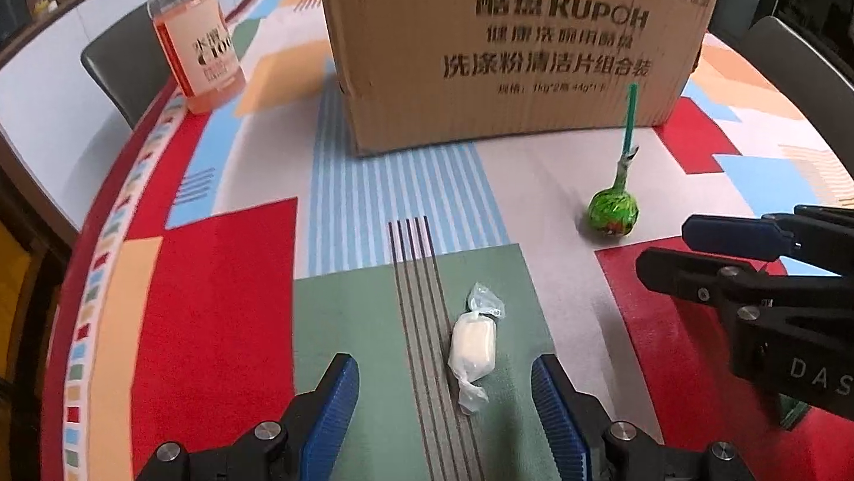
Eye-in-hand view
What does the white wrapped candy measure across?
a) 0.045 meters
b) 0.070 meters
c) 0.029 meters
d) 0.019 meters
Answer: d) 0.019 meters
Measure the straight-line distance from the brown cardboard box at column 508, row 16 to the colourful tablecloth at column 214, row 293.
a) 0.202 meters
b) 0.299 meters
Answer: a) 0.202 meters
